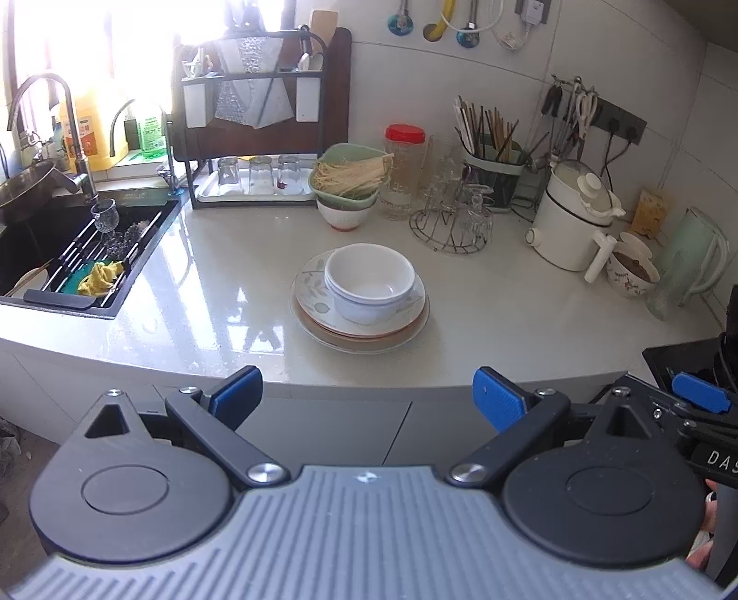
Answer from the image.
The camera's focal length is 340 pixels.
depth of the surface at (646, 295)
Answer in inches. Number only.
25.3
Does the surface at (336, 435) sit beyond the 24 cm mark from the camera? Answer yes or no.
Yes
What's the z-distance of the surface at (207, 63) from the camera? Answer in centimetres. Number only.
49.4
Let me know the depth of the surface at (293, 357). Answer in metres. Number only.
0.443
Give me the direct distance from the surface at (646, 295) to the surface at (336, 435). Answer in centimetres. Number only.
77.2
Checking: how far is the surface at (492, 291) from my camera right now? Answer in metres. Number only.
0.584
